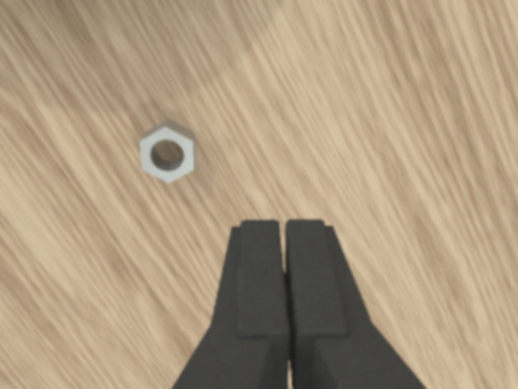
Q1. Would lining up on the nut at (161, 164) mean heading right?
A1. No

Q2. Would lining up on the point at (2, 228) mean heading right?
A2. No

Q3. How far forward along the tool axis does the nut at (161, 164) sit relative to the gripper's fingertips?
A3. I'd say 4.7 inches.

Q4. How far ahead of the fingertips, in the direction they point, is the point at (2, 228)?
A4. The point at (2, 228): 4.9 inches.

